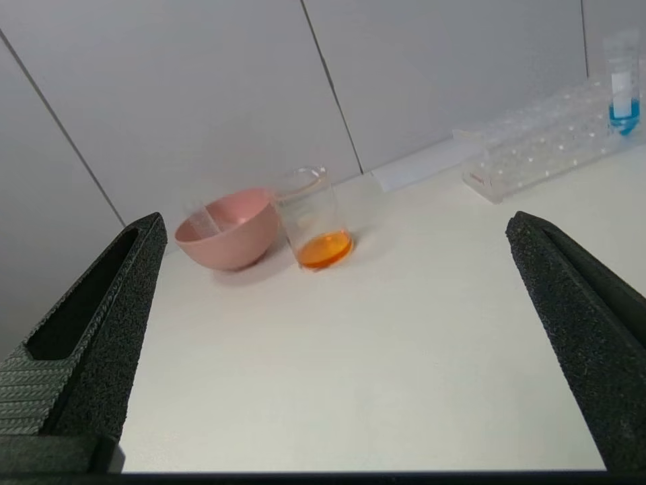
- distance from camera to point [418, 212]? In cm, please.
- 53.8 cm, roughly.
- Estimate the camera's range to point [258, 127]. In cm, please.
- Maybe 67.8 cm.
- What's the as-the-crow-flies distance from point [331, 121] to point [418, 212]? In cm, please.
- Around 24.2 cm.
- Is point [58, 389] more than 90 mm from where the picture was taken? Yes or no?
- No.
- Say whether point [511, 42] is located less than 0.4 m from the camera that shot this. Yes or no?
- No.
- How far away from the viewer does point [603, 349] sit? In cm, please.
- About 8.3 cm from the camera.
